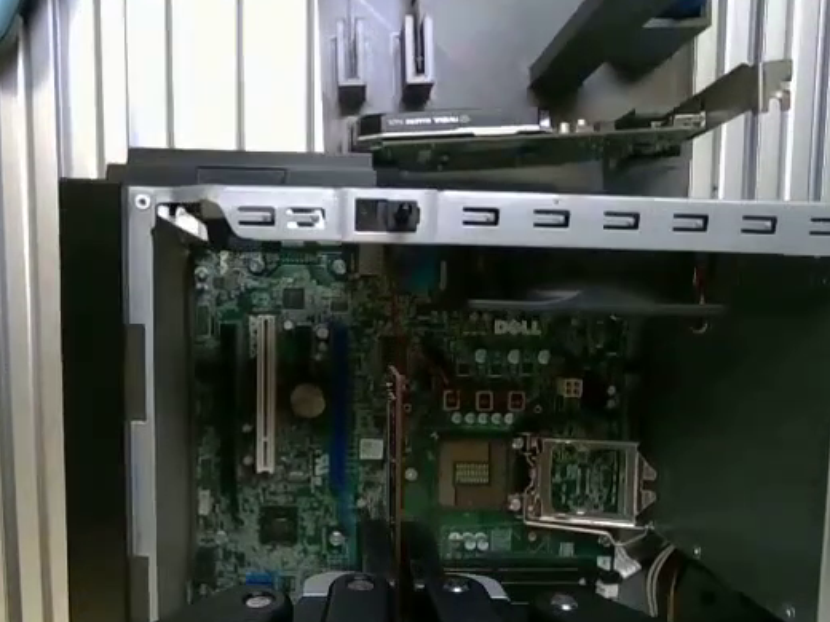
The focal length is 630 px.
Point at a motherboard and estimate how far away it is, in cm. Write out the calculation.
Position in the image: (359, 394)
Endpoints: (196, 423), (630, 409)
Span in pixels = √((630 − 196)² + (423 − 409)²) = 434 px
Actual span ≈ 24.6 cm
Distance = focal length × actual span / span in pixels = 630 × 24.6 / 434 = 35.7 cm
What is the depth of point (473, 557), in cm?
36.4
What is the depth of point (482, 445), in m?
0.356
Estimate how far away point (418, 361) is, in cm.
35.3
